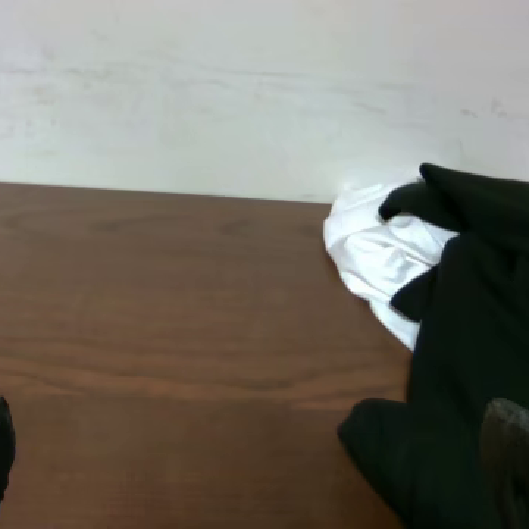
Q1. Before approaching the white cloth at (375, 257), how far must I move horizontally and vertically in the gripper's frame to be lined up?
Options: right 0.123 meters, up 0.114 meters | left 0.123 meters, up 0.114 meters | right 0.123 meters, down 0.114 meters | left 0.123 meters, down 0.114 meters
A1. right 0.123 meters, down 0.114 meters

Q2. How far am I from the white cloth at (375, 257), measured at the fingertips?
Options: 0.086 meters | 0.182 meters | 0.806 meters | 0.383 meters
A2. 0.383 meters

